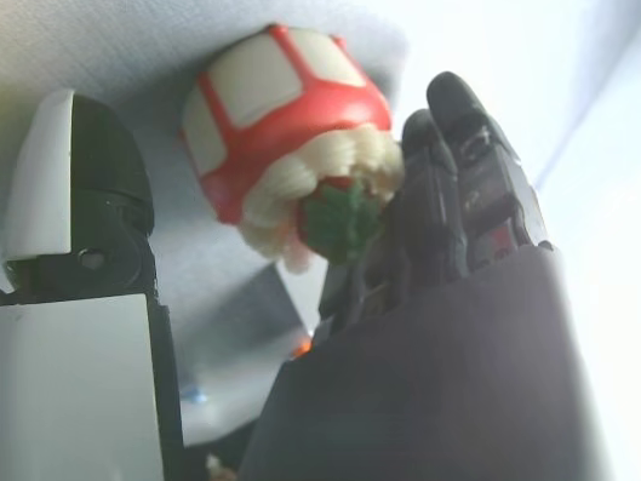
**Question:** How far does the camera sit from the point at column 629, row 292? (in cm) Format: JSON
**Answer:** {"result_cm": 35.5}

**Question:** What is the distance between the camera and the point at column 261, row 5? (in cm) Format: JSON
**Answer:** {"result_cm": 11.2}

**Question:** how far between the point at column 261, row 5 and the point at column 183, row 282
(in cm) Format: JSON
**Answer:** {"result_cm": 15.4}

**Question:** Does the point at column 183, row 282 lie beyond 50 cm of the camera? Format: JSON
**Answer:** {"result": false}

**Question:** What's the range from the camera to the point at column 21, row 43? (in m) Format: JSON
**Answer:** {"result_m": 0.095}

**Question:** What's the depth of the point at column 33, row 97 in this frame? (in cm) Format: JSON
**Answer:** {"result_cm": 10.6}

